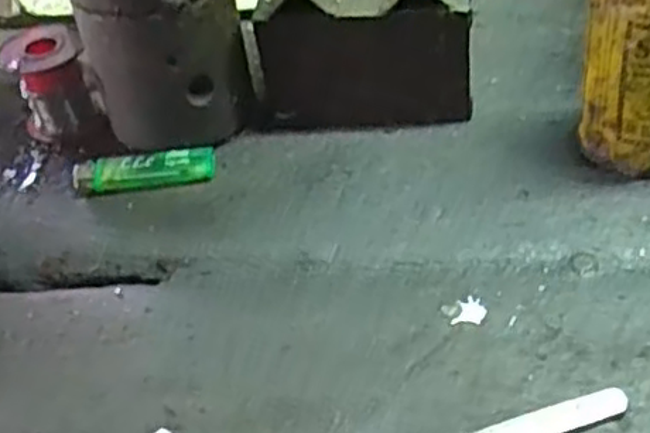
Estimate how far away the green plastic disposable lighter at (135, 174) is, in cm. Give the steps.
Opposite edges: (71, 179), (216, 163)
True span ≈ 8.3 cm
Span in the image = √((216 - 71)² + (179 - 163)²) = 146 px
Focal length ≈ 840 px
Depth = focal length · true span / span in the image = 840 · 8.3 / 146 = 47.8 cm
